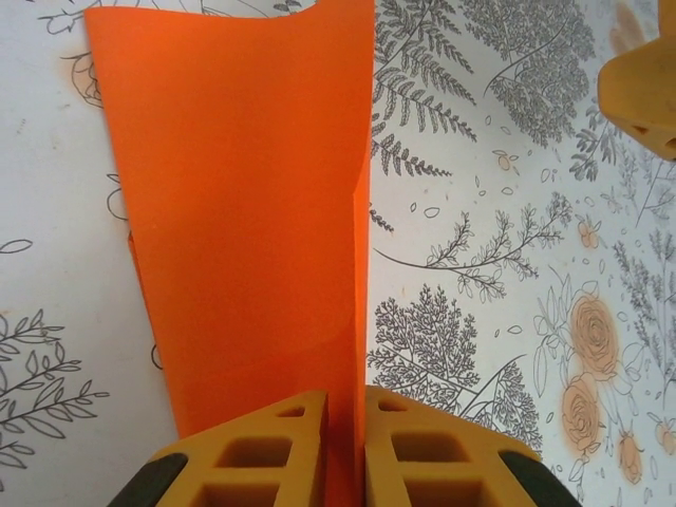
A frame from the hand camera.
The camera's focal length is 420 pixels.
### hey which is further back, the surface at <656, 40> or the surface at <489, 375>
Tell me briefly.
It would be the surface at <489, 375>.

### Which is nearer to the camera, would you say: the surface at <571, 136> or the surface at <462, 370>? Tell me briefly.
Closer: the surface at <462, 370>

### So how far away from us is the surface at <343, 104> in this picture? Tell me briefly.
Its depth is about 126 mm.

### Estimate depth: the surface at <346, 44>. Tell me briefly.
About 131 mm.

### Find the depth of the surface at <223, 105>. Tell me briefly.
Roughly 115 mm.

### Distance of the surface at <223, 105> relative to the surface at <462, 370>? Tell me briefly.
117 mm

